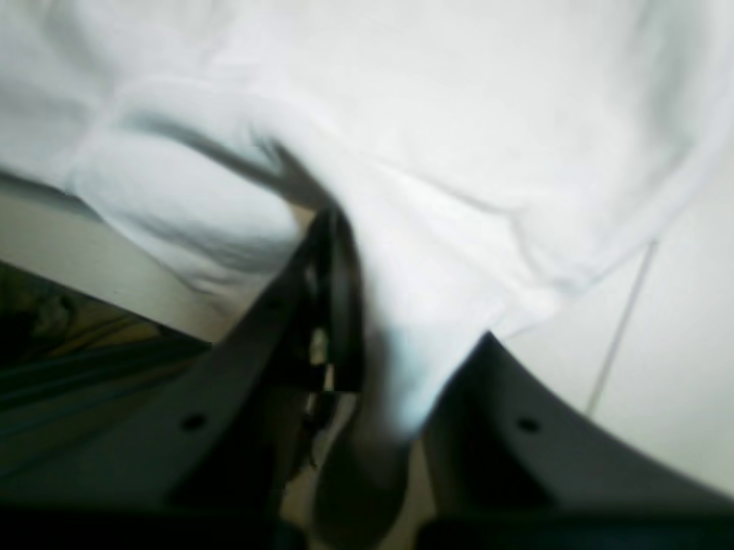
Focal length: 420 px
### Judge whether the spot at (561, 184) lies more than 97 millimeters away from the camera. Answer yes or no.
Yes

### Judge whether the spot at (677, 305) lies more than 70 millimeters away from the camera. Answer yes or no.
Yes

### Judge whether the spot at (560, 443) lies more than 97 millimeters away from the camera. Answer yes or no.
No

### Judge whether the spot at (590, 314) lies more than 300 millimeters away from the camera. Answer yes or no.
No

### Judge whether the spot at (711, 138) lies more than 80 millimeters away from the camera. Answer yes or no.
Yes

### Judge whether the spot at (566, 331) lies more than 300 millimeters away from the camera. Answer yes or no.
No

